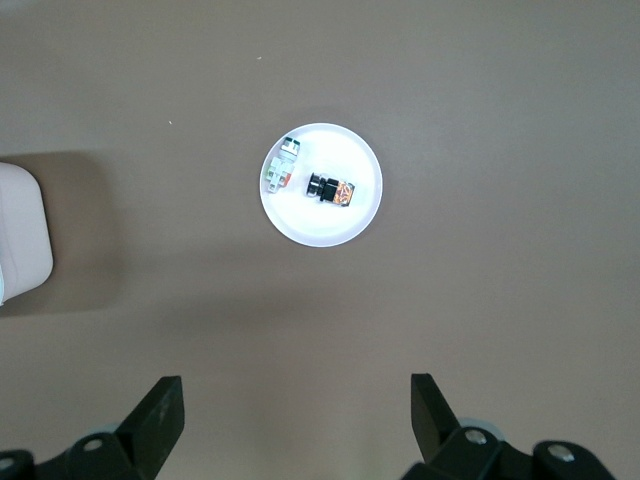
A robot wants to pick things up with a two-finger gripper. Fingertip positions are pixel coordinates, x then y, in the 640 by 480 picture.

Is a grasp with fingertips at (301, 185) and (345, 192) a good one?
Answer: No

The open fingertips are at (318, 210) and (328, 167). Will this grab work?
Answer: Yes

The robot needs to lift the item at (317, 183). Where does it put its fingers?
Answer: [[325, 208], [335, 172]]

